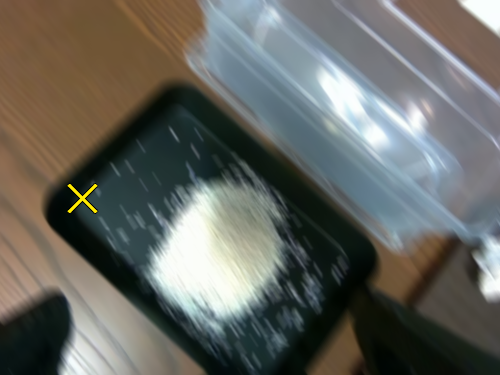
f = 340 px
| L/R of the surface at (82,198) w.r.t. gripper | Left |
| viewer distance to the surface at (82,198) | 333 mm |
